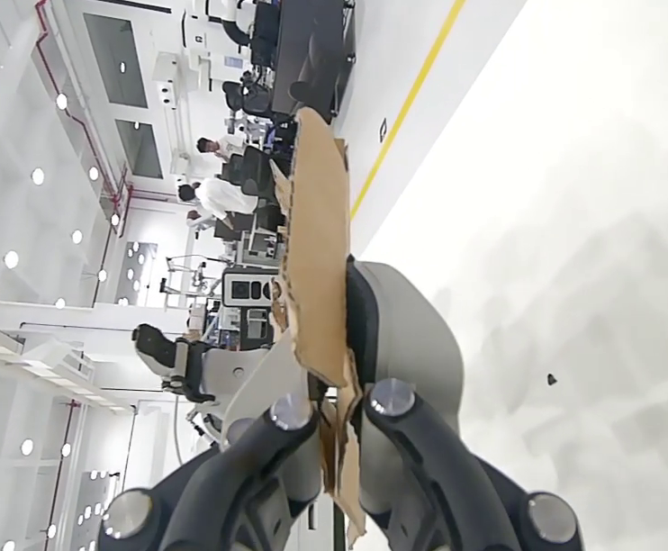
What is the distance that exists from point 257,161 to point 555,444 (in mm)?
3395

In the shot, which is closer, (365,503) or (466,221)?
(365,503)

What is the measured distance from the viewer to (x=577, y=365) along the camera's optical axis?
0.848ft

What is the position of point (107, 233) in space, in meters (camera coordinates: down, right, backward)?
(-0.668, -3.598, -6.970)

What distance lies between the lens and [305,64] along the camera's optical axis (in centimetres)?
301.1

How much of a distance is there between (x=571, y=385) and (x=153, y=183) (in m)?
7.540

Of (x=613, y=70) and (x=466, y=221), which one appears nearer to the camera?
(x=613, y=70)

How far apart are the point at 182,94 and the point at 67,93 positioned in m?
1.697

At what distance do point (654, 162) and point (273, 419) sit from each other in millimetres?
245

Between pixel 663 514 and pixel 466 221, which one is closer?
pixel 663 514

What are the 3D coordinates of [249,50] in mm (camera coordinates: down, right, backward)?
(-1633, -617, -3165)

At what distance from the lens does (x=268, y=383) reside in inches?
4.11

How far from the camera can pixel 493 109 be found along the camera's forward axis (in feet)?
1.241

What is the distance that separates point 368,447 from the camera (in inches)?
3.43

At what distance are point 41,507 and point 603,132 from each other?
7.635 meters

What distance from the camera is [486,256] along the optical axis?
371 mm

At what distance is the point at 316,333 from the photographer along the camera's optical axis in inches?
3.96

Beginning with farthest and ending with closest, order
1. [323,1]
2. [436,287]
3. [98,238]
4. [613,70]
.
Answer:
[98,238]
[323,1]
[436,287]
[613,70]

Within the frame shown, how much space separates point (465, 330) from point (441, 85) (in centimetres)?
166.3

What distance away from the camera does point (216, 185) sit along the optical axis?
3.703 m

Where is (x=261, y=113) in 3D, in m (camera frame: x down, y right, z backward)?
(-1.254, -0.568, -3.388)

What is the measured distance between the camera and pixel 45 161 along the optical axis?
19.578ft

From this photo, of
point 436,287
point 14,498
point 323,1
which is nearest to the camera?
point 436,287
